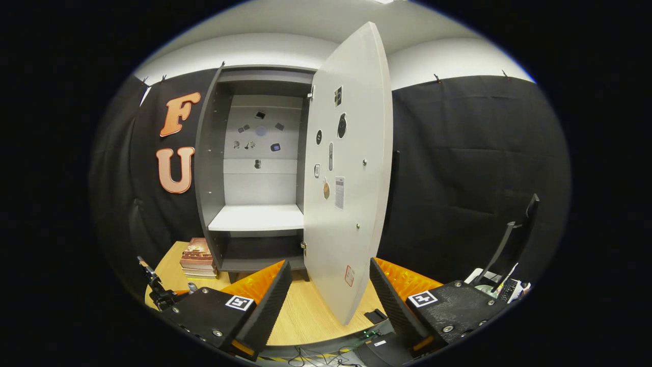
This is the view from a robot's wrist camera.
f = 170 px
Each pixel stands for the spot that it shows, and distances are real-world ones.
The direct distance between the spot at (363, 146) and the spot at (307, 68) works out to 55.3 cm.
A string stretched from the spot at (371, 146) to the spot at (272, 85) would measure 60.6 cm.
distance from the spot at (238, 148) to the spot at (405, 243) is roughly 133.1 cm
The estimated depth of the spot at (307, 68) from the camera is 48.2 cm.
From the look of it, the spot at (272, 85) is 53.2 cm from the camera.
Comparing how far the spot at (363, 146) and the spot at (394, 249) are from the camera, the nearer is the spot at (363, 146).
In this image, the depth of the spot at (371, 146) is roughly 20.7 cm.
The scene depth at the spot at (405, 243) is 110.1 cm.
